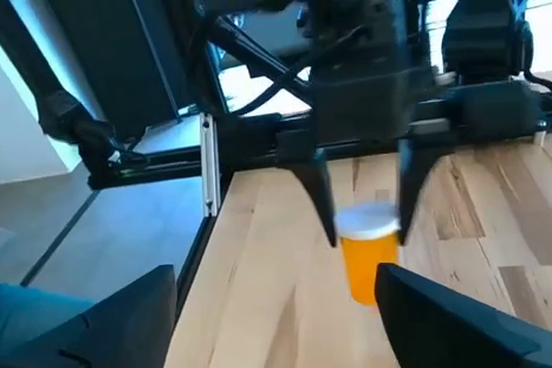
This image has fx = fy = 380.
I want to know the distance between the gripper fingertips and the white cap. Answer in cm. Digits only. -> 16.2
